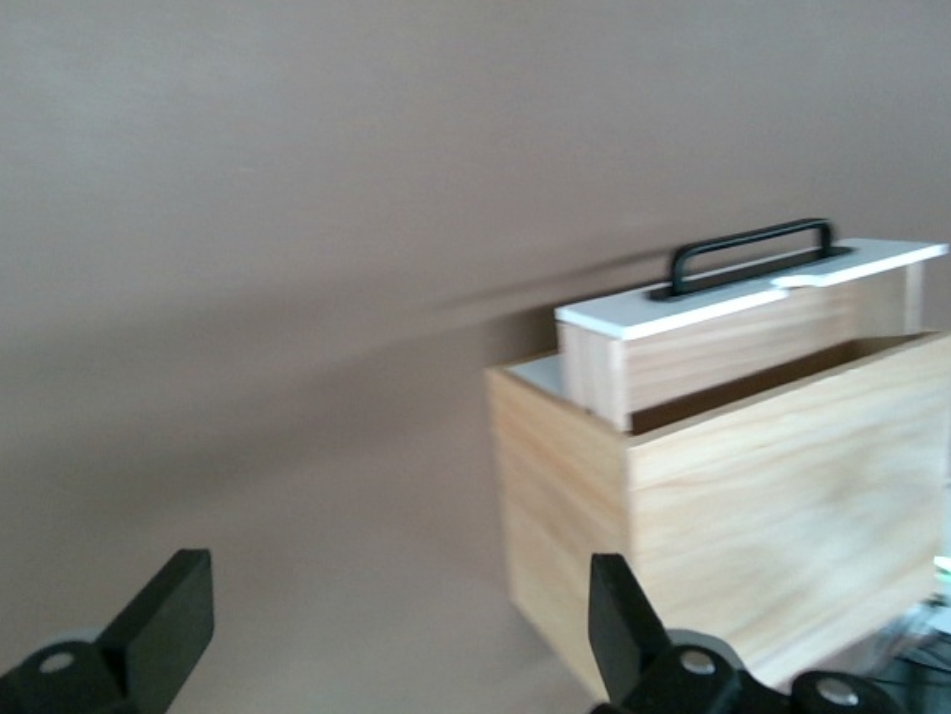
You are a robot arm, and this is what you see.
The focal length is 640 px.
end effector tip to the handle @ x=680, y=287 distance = 37.7 centimeters
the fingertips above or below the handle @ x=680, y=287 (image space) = below
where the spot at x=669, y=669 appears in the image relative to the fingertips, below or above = below
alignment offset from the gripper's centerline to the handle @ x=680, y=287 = right: 18.6 centimeters, up: 6.1 centimeters
